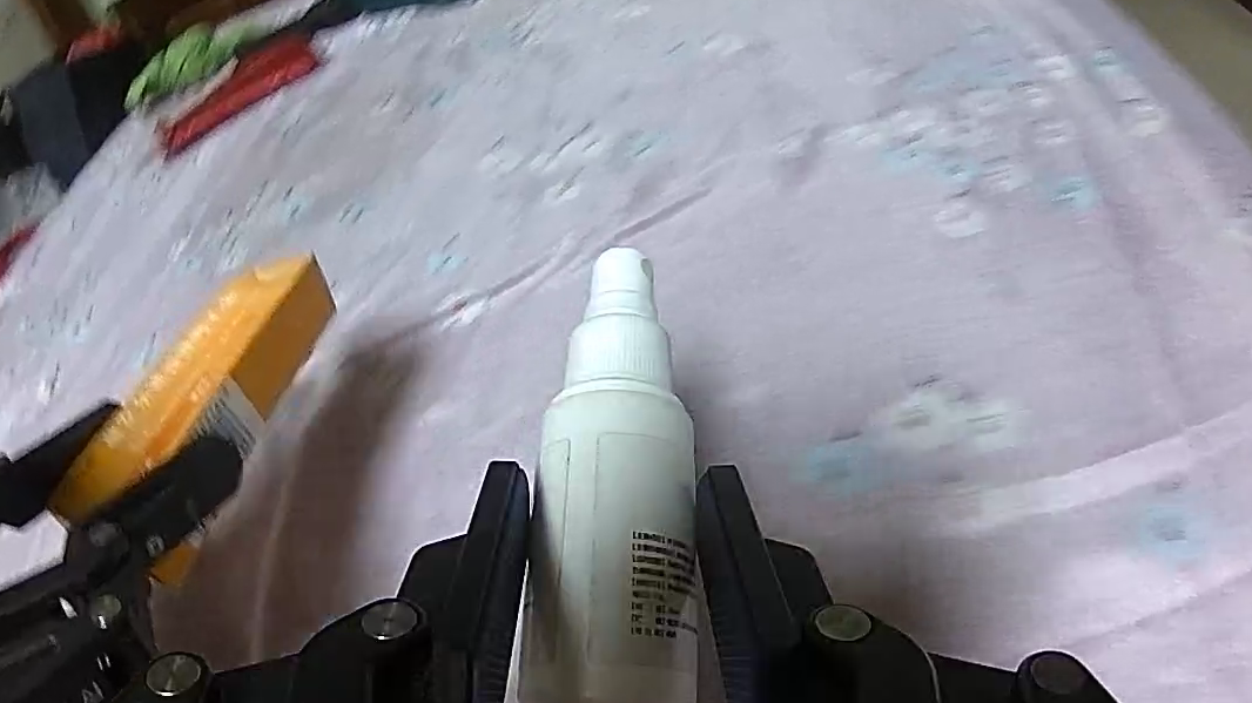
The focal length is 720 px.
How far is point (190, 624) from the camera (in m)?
0.214
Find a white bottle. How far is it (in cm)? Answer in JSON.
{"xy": [608, 628], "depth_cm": 9.6}
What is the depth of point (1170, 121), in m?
0.243
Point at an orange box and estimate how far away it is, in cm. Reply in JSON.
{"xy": [243, 347], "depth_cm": 18.0}
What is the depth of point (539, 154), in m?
0.362
